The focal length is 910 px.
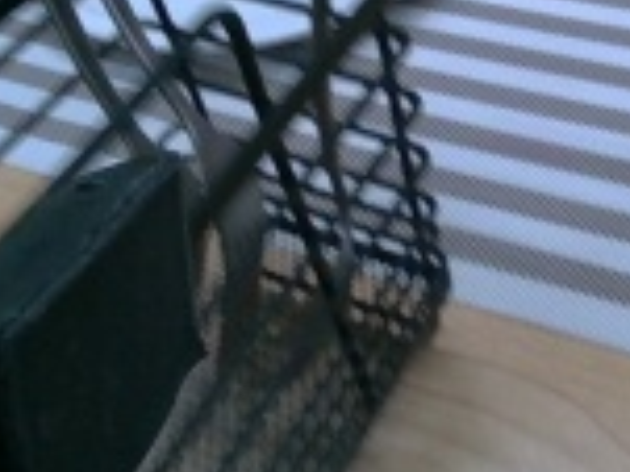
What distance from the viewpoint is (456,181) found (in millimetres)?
301

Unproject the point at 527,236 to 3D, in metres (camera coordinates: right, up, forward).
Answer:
(0.067, 0.000, 0.280)

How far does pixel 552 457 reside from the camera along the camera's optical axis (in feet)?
0.77

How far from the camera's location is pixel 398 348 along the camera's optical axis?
0.26 meters

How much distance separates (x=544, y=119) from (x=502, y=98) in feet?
0.06

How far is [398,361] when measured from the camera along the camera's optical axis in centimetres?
25.7

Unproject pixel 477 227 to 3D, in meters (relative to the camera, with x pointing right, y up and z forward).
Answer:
(0.053, 0.003, 0.287)

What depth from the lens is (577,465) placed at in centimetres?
23.2

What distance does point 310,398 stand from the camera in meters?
0.25

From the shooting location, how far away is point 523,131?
309 mm

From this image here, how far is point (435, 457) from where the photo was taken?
0.797ft

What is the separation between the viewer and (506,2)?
35.6cm

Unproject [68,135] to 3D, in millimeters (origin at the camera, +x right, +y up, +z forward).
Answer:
(-90, 38, 357)
